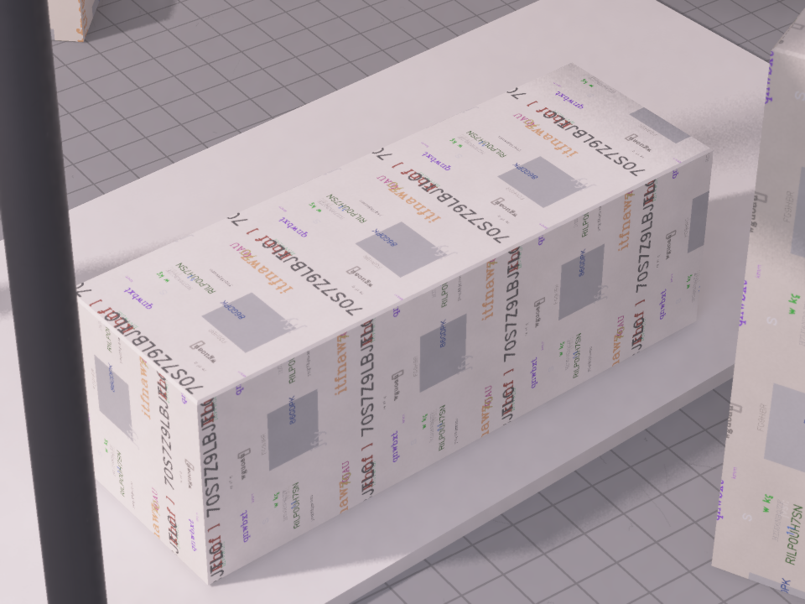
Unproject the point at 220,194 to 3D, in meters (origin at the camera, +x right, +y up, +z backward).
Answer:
(-0.065, 0.039, -0.857)

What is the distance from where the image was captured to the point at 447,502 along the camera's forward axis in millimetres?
729

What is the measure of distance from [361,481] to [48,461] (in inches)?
6.29

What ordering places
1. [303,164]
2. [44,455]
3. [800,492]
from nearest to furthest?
[44,455]
[800,492]
[303,164]

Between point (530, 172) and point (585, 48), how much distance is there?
0.663 ft

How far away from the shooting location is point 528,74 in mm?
921

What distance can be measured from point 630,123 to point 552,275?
0.065 m

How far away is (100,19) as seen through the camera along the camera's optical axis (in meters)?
0.962

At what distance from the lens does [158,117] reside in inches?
35.70

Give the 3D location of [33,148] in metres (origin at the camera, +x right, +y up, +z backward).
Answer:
(-0.081, 0.034, -0.526)

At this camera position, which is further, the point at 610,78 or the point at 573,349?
the point at 610,78

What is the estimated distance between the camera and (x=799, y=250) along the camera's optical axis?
0.635 m

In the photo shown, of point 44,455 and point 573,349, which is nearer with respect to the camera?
point 44,455

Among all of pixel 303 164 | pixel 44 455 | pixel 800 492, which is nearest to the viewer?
pixel 44 455

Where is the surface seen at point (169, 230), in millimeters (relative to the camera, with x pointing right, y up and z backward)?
(-82, 25, -839)

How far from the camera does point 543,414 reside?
762mm

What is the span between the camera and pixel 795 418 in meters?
0.668

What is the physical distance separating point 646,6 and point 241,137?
0.184 meters

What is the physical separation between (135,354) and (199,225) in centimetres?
17.1

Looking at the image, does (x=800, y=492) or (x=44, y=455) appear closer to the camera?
(x=44, y=455)

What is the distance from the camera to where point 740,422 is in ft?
2.225

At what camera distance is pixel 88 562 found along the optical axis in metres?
0.604

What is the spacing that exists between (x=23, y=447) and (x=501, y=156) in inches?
6.90
